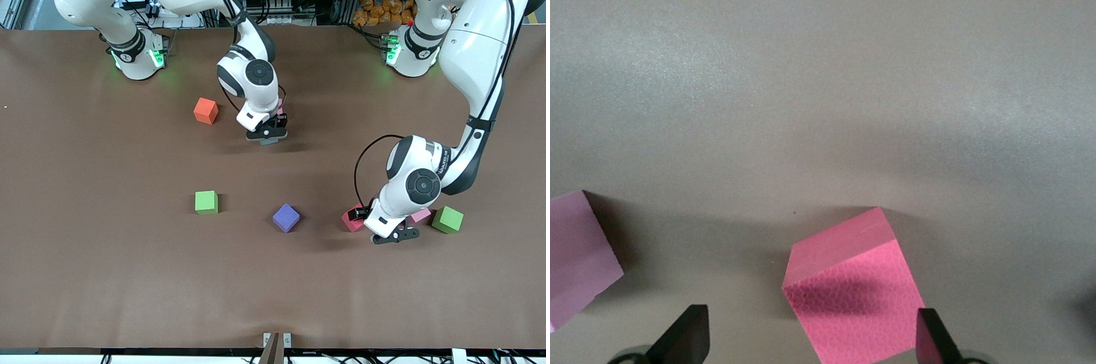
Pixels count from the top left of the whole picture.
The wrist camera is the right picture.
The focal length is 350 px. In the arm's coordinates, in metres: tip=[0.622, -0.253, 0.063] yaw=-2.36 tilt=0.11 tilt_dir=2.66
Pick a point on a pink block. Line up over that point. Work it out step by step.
Pink block: pixel (573, 255)
Spot straight below the gripper: (813, 312)
Gap right in the image ≈ -0.135 m
Gap up in the image ≈ 0.021 m
Image right, in the arm's axes = (cos(yaw), sin(yaw)) = (cos(-2.36), sin(-2.36)) = (-0.710, -0.704)
Image up, in the arm's axes = (-sin(yaw), cos(yaw)) = (0.704, -0.710)
Move = gap right × image right + gap up × image up = -0.135 × (-0.710, -0.704) + 0.021 × (0.704, -0.710) = (0.111, 0.080) m
Target = tip + move = (0.622, -0.253) + (0.111, 0.080) = (0.733, -0.173) m
Distance to move = √(0.111² + 0.080²) = 0.137 m
Lined up before the move (within 0.02 m)? 0.137 ≥ 0.02, so no
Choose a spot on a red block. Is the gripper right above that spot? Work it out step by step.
Red block: pixel (855, 303)
Spot straight below the gripper: (813, 312)
Gap right in the image ≈ 0.020 m
Gap up in the image ≈ 0.004 m
Image right, in the arm's axes = (cos(yaw), sin(yaw)) = (cos(-2.36), sin(-2.36)) = (-0.710, -0.704)
Image up, in the arm's axes = (-sin(yaw), cos(yaw)) = (0.704, -0.710)
Move = gap right × image right + gap up × image up = 0.020 × (-0.710, -0.704) + 0.004 × (0.704, -0.710) = (-0.011, -0.017) m
Target = tip + move = (0.622, -0.253) + (-0.011, -0.017) = (0.611, -0.270) m
Distance to move = √((-0.011)² + (-0.017)²) = 0.02025 m
Lined up (within 0.02 m)? 0.02025 ≥ 0.02, so no
